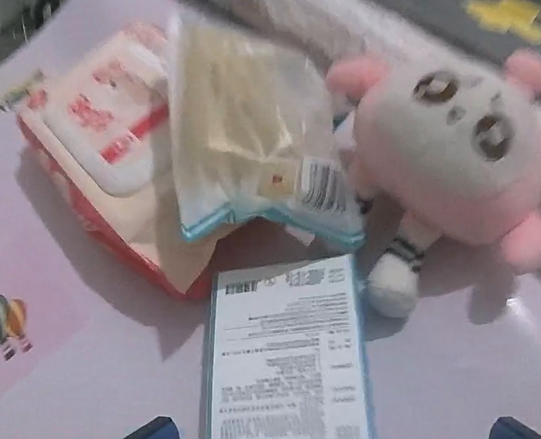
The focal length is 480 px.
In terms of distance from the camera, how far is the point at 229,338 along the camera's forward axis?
0.203m

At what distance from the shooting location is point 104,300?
0.248 metres

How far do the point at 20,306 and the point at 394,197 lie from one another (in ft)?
0.707

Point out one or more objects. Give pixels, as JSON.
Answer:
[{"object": "glossy blue carton", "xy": [287, 386]}]

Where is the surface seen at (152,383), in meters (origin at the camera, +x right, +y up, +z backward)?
(-0.059, -0.077, -0.219)

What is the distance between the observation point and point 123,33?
293 millimetres

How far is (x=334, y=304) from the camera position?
202 mm

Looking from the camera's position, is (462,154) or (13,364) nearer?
(462,154)

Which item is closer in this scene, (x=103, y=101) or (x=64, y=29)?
(x=103, y=101)

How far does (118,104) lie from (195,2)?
0.534 ft

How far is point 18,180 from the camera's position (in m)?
0.310

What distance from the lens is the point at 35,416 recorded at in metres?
0.214

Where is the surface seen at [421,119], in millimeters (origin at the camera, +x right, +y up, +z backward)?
(59, 42, -183)

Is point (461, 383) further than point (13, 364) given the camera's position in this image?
No

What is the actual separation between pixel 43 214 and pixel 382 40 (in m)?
0.237

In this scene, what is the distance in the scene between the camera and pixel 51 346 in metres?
0.235

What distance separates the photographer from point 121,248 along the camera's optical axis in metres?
0.233

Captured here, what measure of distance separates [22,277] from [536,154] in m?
0.286
